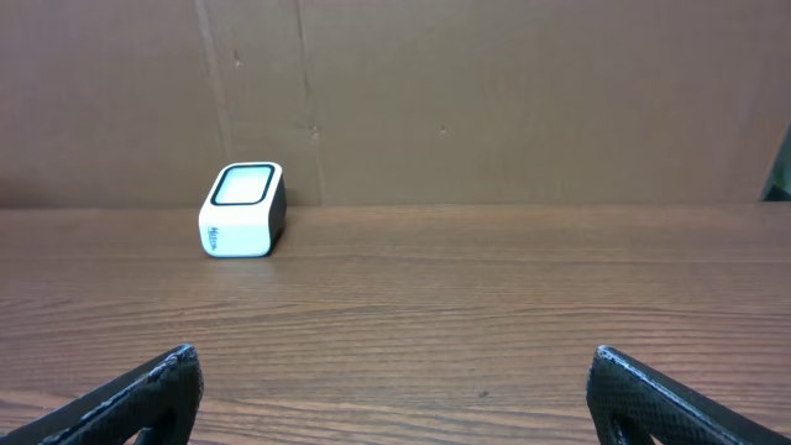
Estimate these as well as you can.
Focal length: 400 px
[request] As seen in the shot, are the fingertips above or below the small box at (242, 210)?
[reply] Below.
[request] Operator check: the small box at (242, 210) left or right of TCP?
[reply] Left.
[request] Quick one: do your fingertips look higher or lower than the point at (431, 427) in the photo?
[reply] Higher.
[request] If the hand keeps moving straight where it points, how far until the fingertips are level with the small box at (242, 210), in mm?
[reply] 385 mm.
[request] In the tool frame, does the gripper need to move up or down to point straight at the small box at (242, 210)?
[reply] Down.
